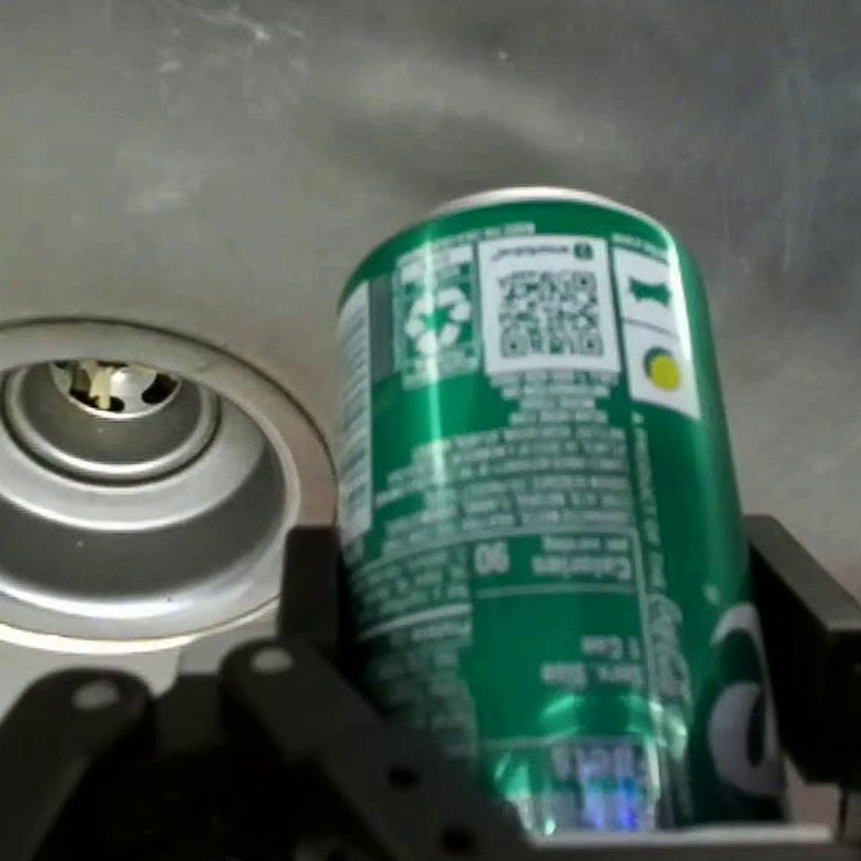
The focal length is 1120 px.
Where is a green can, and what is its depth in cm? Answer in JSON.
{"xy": [547, 521], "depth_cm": 13.5}
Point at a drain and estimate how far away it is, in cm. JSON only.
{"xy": [86, 483], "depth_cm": 31.1}
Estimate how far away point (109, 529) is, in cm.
31.4
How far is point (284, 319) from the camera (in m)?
0.23
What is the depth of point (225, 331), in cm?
23.3
